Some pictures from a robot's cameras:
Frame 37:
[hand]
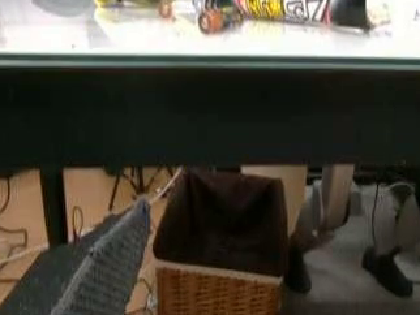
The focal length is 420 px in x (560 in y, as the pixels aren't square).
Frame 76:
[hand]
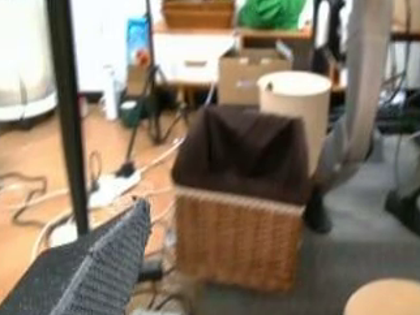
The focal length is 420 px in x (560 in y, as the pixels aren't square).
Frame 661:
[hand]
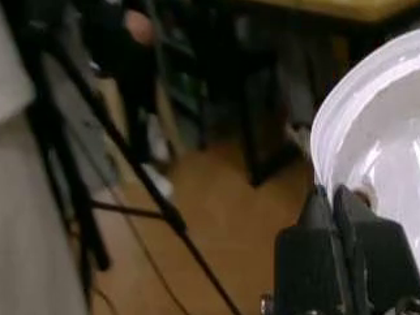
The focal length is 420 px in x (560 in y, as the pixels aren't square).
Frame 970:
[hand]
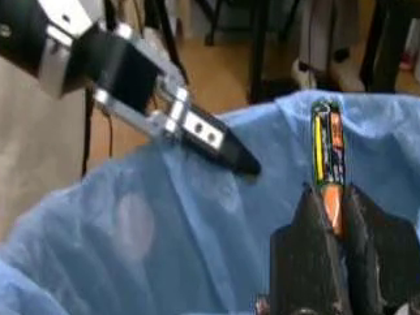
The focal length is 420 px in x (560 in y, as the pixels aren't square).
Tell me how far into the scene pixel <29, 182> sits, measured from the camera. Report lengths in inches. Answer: 36.2 inches
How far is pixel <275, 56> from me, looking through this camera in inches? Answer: 93.7 inches
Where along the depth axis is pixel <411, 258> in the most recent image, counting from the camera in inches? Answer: 3.8 inches
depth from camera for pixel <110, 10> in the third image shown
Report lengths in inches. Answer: 89.6 inches
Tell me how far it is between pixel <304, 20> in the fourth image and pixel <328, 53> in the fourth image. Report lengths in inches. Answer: 6.5 inches
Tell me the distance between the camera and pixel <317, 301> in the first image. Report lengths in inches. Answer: 49.0 inches
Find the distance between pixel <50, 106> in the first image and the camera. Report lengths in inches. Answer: 8.9 inches
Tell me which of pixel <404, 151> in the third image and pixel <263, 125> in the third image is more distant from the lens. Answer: pixel <263, 125> in the third image
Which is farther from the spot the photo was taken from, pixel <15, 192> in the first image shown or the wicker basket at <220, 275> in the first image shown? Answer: pixel <15, 192> in the first image shown
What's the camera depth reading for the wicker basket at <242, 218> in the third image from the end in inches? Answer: 39.4 inches
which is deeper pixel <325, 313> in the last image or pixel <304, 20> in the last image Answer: pixel <304, 20> in the last image
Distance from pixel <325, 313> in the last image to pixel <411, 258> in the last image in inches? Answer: 1.1 inches
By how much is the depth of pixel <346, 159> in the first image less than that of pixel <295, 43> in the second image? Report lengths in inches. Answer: 82.0 inches
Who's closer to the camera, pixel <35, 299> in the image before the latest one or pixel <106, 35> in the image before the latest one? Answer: pixel <35, 299> in the image before the latest one
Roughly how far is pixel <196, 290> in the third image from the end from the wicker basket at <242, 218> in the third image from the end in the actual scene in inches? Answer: 13.8 inches
